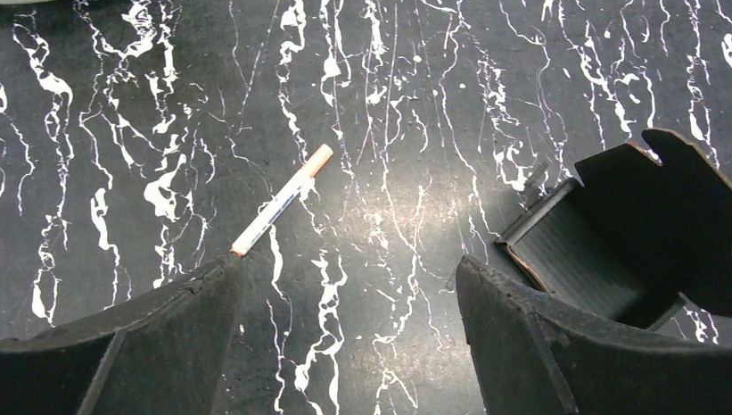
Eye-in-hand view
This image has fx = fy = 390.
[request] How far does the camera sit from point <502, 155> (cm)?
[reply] Approximately 35.4 cm
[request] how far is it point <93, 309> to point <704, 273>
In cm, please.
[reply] Approximately 46.2 cm
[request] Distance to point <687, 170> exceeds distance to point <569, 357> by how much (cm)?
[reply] Approximately 15.1 cm
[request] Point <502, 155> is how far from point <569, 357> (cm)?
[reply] Approximately 30.4 cm
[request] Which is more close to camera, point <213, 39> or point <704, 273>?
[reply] Point <704, 273>
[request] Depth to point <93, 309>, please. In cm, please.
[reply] Approximately 30.9 cm
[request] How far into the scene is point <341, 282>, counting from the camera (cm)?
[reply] Approximately 32.8 cm
